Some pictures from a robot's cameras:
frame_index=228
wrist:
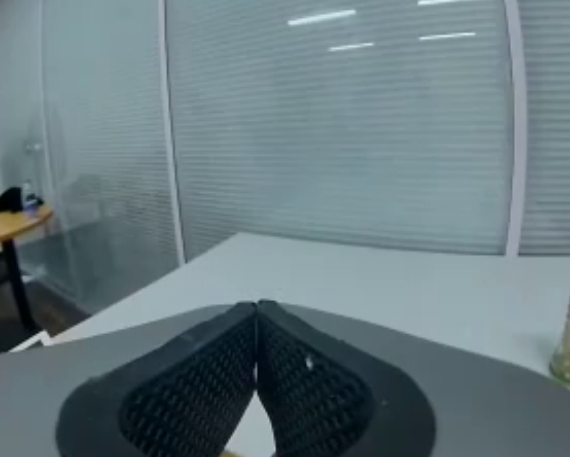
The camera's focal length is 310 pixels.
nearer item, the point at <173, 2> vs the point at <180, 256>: the point at <173, 2>
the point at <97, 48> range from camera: 104.6 cm
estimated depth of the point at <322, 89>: 78.6 cm
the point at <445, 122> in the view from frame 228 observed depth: 70.1 cm
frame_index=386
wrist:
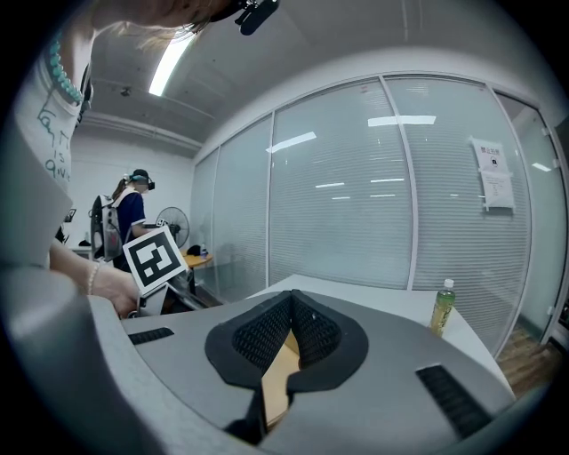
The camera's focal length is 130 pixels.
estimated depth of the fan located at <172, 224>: 194.2 cm
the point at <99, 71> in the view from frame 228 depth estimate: 107.8 cm
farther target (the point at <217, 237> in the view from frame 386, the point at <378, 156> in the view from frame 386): the point at <217, 237> in the view from frame 386
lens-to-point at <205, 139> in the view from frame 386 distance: 211.5 cm
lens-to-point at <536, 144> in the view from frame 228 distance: 63.0 cm
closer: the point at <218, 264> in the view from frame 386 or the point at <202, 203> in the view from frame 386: the point at <218, 264> in the view from frame 386
